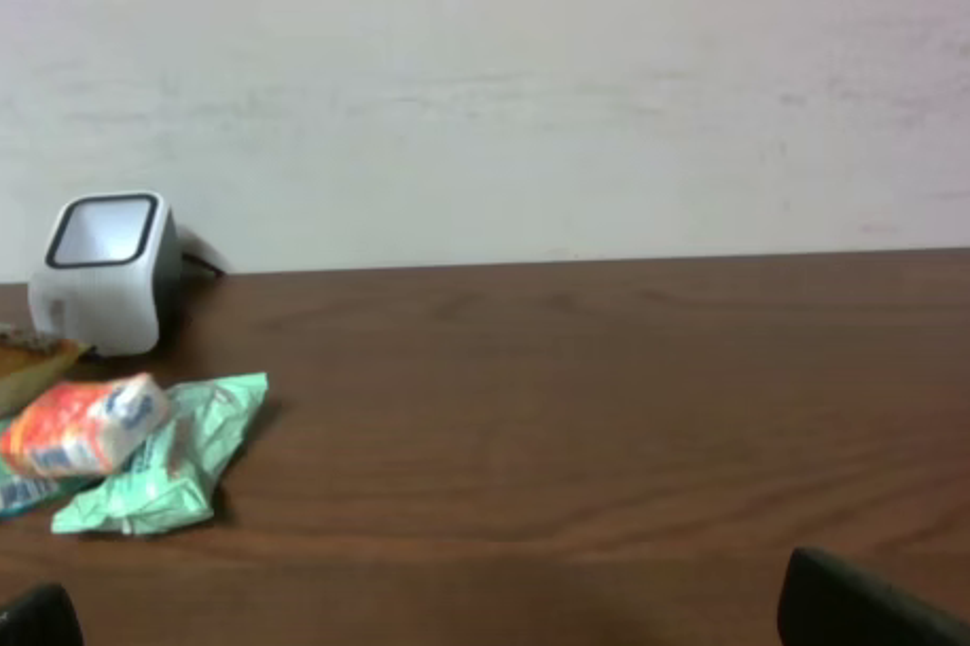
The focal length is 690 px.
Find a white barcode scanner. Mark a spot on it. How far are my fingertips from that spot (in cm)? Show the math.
Where the fingertips would meet: pixel (409, 631), depth: about 9.5 cm
White barcode scanner: pixel (104, 295), depth: about 47.1 cm
Ahead = object depth - fingertip depth = 47.1 - 9.5 = 37.6 cm
Right of the fingertips: about -21.0 cm
Down from the fingertips: about -9.2 cm
Distance = sqrt(ahead^2 + right^2 + down^2) = sqrt(37.6^2 + (-21.0)^2 + (-9.2)^2) = 44.0 cm
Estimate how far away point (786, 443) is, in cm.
37.5
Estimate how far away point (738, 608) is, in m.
0.284
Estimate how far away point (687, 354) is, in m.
0.459
